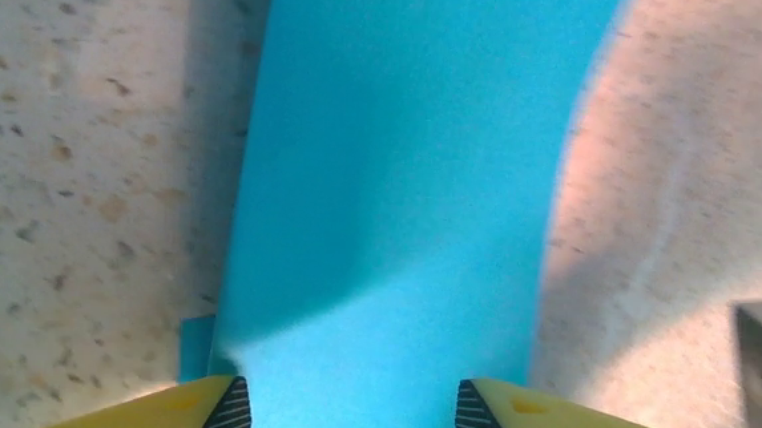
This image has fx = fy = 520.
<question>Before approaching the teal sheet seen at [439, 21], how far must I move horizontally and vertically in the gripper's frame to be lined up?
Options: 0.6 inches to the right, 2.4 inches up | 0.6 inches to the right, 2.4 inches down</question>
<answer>0.6 inches to the right, 2.4 inches up</answer>
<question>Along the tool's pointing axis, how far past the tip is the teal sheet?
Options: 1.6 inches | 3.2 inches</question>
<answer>1.6 inches</answer>
